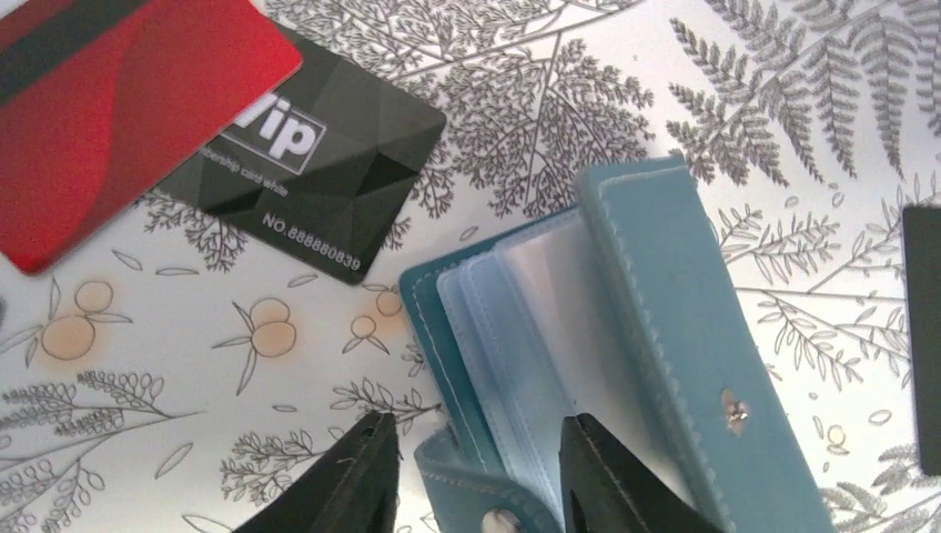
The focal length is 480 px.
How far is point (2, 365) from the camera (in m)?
0.112
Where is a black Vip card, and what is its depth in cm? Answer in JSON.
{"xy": [302, 177], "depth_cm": 12.6}
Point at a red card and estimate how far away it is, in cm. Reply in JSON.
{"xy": [132, 74], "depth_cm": 12.1}
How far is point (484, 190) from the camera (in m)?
0.133
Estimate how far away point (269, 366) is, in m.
0.121
